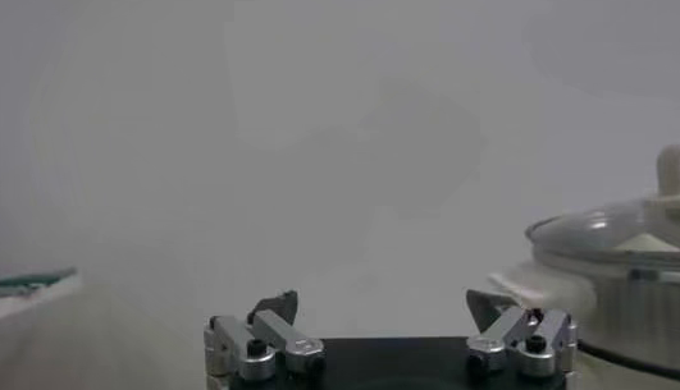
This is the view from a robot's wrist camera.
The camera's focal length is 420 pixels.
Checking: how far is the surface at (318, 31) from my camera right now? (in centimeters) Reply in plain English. The depth is 63.2 cm.
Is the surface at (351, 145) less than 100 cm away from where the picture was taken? yes
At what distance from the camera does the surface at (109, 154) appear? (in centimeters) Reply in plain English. Around 63.7 cm.
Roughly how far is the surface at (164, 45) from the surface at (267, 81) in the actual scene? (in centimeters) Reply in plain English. ~15.9 cm
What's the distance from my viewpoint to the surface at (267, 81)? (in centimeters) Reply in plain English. The surface at (267, 81) sits about 63.5 cm away.
